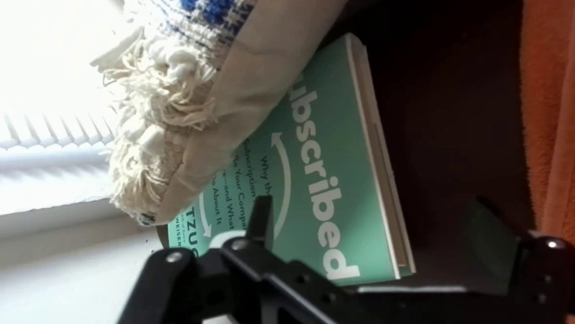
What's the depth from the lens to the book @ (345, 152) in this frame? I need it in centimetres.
22.4 cm
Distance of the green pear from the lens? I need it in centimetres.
green pear not visible
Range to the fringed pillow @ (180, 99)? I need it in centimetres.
19.5 cm
